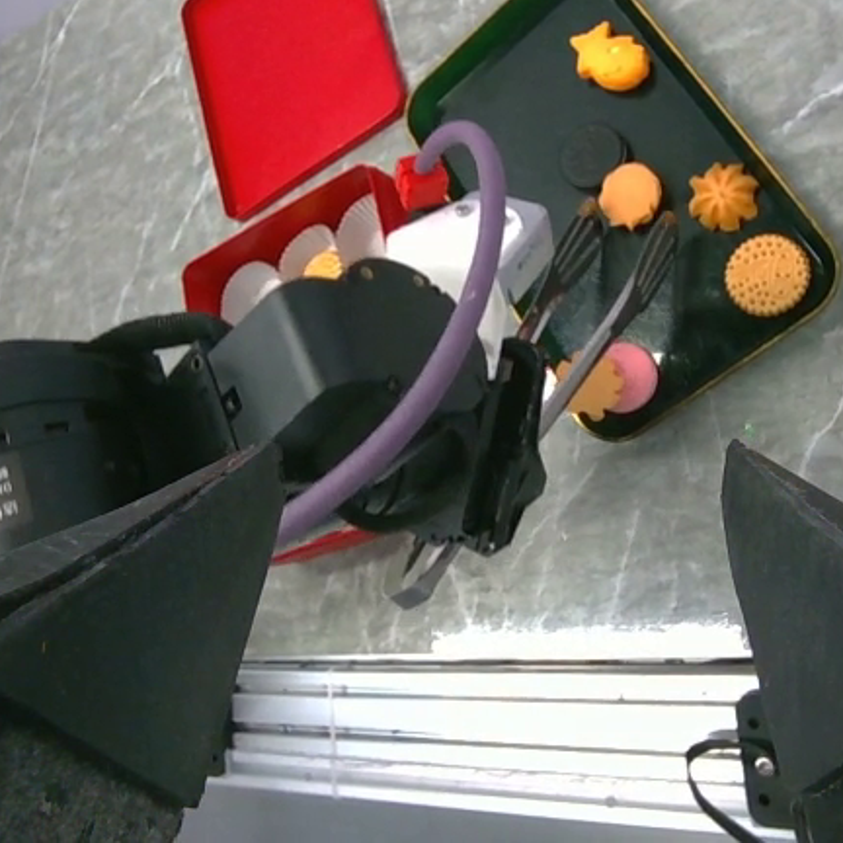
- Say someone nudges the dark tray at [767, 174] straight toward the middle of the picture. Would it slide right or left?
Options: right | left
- left
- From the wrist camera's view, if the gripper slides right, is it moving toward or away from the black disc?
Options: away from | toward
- toward
